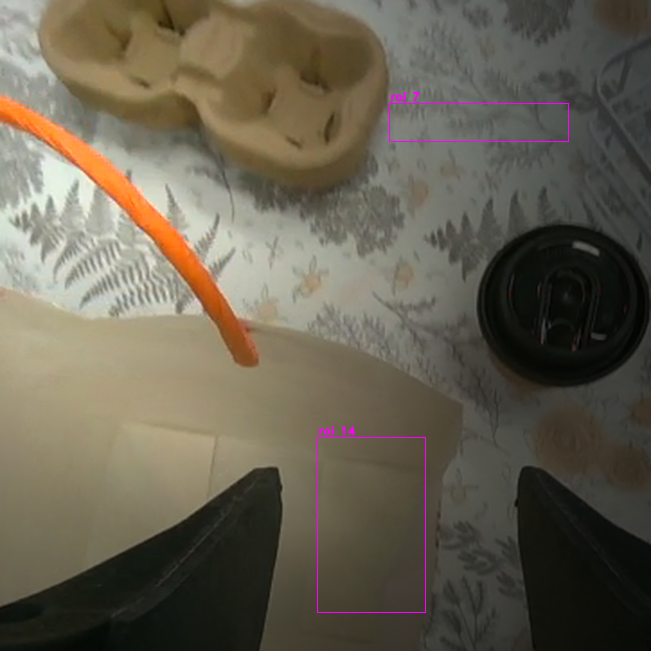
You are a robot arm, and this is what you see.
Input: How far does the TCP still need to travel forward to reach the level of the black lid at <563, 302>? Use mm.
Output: The black lid at <563, 302> is 188mm ahead.
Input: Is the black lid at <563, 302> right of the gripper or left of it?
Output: I'm going with right.
